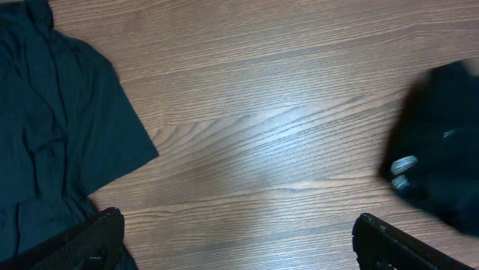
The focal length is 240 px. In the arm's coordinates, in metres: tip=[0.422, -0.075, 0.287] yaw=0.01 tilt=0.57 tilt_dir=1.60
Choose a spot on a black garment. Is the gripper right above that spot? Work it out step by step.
Black garment: at (431, 161)
Going straight down, the gripper lands at: (241, 177)
Offset right in the picture ≈ 0.259 m
Offset up in the picture ≈ 0.027 m
Picture right, in the arm's axes = (cos(yaw), sin(yaw)) = (cos(0.01), sin(0.01)) = (1.000, 0.010)
Picture up, in the arm's axes = (-sin(yaw), cos(yaw)) = (-0.010, 1.000)
Move = offset right × picture right + offset up × picture up = 0.259 × (1.000, 0.010) + 0.027 × (-0.010, 1.000) = (0.259, 0.030) m
New position = tip + move = (0.422, -0.075) + (0.259, 0.030) = (0.681, -0.045) m
Distance to move = √(0.259² + 0.030²) = 0.261 m
Lined up (within 0.02 m)? 0.261 ≥ 0.02, so no
